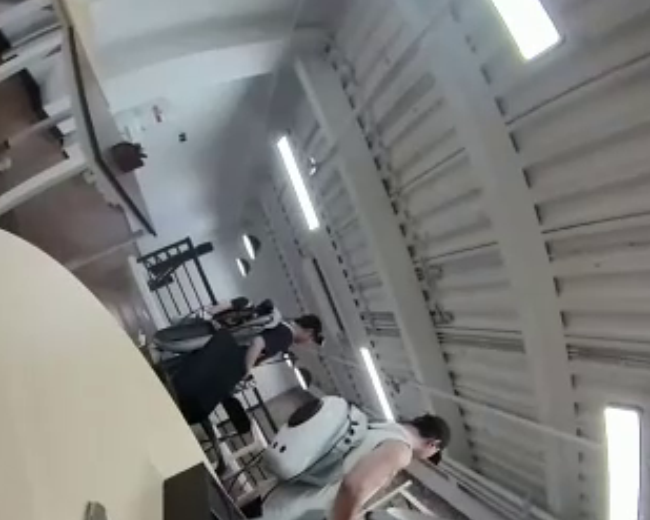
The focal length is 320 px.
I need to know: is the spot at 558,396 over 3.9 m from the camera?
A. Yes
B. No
B
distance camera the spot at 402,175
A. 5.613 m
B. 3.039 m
B
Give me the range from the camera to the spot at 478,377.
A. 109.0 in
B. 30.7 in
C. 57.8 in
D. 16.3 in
A
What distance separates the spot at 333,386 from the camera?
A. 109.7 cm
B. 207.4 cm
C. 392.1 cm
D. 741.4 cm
C
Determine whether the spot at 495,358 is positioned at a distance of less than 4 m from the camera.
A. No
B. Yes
B
